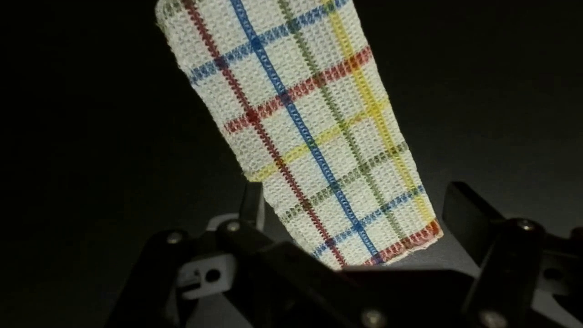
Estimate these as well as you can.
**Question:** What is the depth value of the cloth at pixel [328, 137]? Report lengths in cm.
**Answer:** Roughly 26.9 centimeters from the viewpoint.

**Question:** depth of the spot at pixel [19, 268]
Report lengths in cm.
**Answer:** About 25.4 centimeters from the camera.

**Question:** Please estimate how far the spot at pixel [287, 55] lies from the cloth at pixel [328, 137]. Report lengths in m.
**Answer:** I get 0.070 meters.

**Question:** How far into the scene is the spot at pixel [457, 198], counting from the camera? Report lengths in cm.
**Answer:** Somewhere near 14.7 centimeters.

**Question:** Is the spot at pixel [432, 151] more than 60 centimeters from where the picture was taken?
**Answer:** no

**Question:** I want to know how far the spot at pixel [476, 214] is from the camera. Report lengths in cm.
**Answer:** About 13.2 centimeters from the camera.

